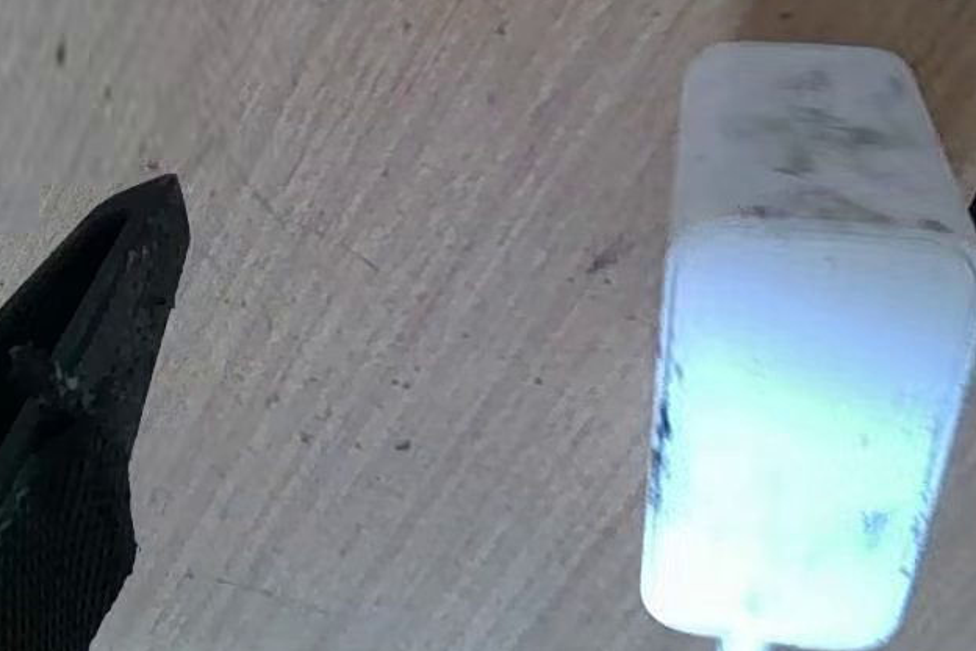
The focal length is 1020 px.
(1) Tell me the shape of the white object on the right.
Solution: It is a rectangular block with rounded corners.
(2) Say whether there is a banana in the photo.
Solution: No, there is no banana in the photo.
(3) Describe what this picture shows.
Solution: A scuffed white block with rounded corners, which looks like a power adapter, lies on a light wood-grain surface, with a dark gripper finger at the left edge.
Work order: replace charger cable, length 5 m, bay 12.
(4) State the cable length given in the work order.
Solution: 5 m
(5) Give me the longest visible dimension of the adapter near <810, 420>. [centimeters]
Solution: That's around 6.9 cm.
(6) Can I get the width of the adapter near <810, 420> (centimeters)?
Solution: Looks like 2.8 cm.
